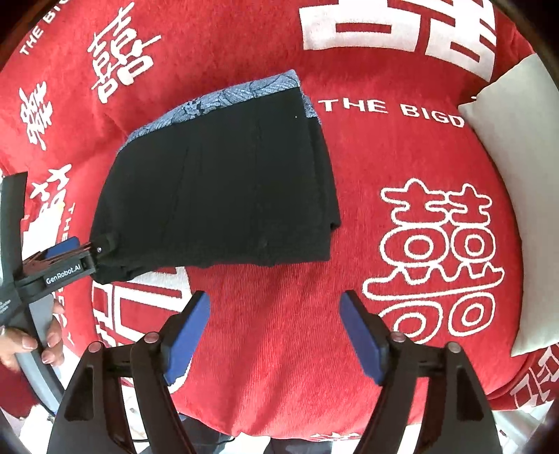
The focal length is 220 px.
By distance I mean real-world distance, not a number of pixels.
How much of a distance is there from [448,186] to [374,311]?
0.167 metres

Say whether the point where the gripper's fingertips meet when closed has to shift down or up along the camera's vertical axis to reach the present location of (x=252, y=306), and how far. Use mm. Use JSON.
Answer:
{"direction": "down", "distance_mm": 28}

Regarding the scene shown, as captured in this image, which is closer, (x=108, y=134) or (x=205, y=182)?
(x=205, y=182)

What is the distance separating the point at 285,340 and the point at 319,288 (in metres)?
0.059

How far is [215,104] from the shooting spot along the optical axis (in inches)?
7.39

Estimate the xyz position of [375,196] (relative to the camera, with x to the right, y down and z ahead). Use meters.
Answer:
(0.103, -0.044, 0.198)

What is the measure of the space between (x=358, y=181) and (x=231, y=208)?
13.3cm

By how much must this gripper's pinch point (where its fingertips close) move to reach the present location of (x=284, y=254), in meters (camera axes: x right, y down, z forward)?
(0.006, -0.026, 0.020)

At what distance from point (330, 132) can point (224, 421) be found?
38.2cm

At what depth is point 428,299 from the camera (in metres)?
0.164

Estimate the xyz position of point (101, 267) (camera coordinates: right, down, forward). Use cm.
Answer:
(-19.3, 3.2, 18.2)

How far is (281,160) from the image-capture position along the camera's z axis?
16.4cm

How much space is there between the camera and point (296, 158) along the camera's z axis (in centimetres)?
16.2

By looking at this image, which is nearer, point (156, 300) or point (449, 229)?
point (449, 229)

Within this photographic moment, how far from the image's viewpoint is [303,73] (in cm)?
23.8

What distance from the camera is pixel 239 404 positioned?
0.186 metres

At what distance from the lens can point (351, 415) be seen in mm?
159

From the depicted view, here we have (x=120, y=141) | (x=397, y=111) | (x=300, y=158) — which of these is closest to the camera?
(x=300, y=158)

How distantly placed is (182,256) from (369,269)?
164mm

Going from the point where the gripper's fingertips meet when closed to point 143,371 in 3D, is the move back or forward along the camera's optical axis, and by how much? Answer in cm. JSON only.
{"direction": "back", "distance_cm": 7.7}

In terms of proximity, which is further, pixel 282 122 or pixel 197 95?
pixel 197 95

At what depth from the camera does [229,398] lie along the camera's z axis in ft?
0.622

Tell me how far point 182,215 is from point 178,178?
1.58 inches

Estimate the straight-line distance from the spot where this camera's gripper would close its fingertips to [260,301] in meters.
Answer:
0.074

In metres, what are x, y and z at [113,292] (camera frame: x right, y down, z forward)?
(-0.249, 0.083, 0.257)

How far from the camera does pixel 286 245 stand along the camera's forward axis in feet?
0.489

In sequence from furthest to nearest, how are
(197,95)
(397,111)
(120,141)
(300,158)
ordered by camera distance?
(120,141) > (197,95) > (397,111) > (300,158)
